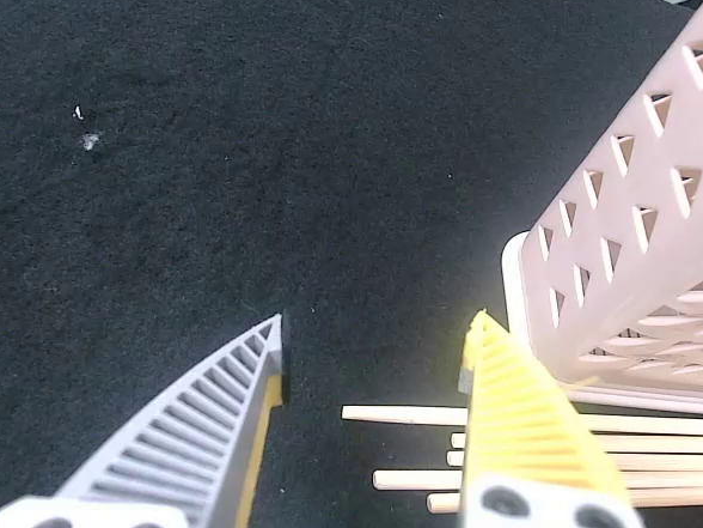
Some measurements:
- What's the distance to the basket wall located at (646, 238) from the camera position?
- 14.0 cm
- How much farther from the viewer is point (529, 16) than point (187, 414)?
- 24.0 cm
- Which is closer to where the photo was taken from, point (654, 305) or point (209, 308)?
- Point (654, 305)
- Is point (432, 378) out past 36 cm from the camera?
- Nope
